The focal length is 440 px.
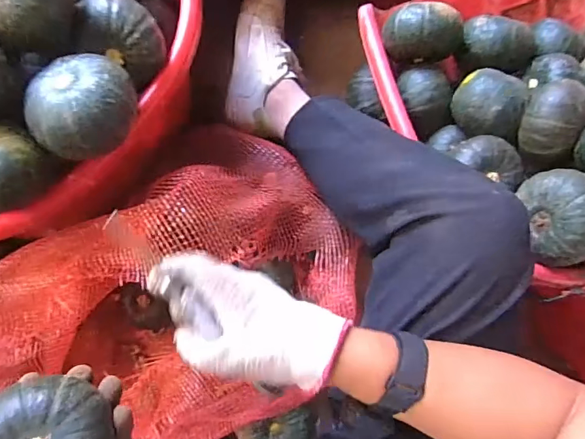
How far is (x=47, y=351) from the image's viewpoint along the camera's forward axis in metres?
0.500

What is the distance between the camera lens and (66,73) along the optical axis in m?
0.401

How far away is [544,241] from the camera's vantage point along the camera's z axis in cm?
48.0

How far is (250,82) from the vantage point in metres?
0.645

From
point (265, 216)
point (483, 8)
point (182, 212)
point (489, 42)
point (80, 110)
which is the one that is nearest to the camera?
point (80, 110)

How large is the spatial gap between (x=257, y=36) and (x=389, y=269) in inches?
15.73

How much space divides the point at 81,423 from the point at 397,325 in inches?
10.50

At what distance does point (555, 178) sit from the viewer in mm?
472

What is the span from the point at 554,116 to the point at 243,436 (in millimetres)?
550

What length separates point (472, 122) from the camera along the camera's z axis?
541mm

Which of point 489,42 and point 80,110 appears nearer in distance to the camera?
point 80,110

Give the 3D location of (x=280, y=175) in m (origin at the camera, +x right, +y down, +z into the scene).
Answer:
(-0.016, -0.056, 0.608)

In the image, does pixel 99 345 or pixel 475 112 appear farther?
pixel 99 345

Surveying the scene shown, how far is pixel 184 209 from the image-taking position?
0.446 m

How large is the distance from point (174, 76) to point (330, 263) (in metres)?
0.292

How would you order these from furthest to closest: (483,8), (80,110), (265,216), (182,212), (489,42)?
(483,8) > (489,42) > (265,216) > (182,212) > (80,110)

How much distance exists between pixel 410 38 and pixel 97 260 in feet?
1.528

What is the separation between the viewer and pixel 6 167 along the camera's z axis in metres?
0.380

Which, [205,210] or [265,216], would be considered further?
[265,216]

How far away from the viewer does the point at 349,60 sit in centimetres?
70.0

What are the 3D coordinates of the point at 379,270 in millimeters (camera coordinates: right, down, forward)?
(87, 53, 436)

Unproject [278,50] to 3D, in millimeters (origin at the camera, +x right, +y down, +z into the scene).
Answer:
(-20, -230, 640)

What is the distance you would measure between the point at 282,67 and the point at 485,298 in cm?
42.4
